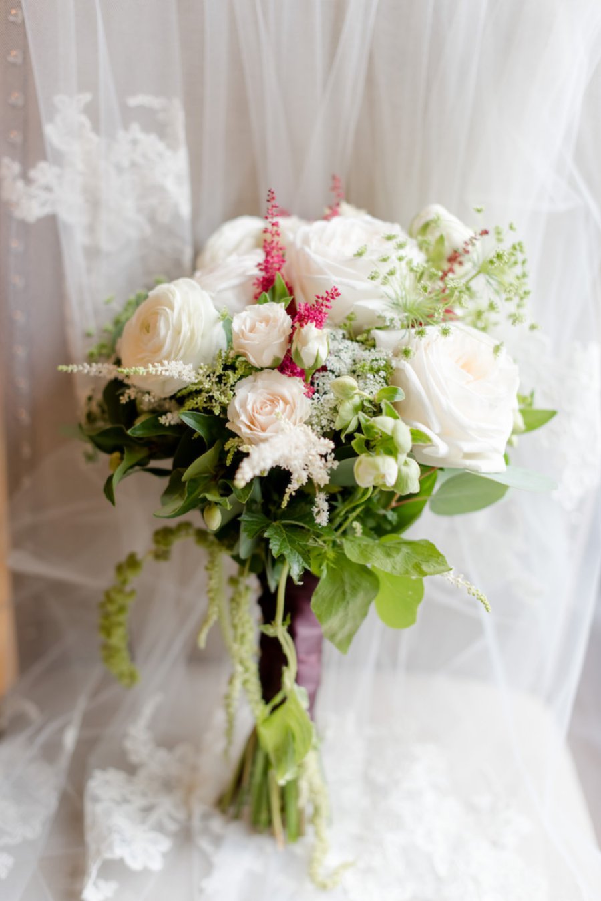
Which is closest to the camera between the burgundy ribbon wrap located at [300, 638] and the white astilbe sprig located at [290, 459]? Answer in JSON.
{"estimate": "white astilbe sprig"}
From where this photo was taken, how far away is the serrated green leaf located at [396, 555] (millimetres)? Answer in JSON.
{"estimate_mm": 592}
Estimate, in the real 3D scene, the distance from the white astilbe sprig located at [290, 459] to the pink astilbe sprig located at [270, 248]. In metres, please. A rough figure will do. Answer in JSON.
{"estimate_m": 0.15}
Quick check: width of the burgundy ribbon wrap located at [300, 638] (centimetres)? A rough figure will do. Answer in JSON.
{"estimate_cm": 4}
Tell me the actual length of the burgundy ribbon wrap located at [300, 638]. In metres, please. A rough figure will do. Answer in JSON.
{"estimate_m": 0.10}
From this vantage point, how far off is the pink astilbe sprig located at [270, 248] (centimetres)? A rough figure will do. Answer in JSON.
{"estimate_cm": 61}
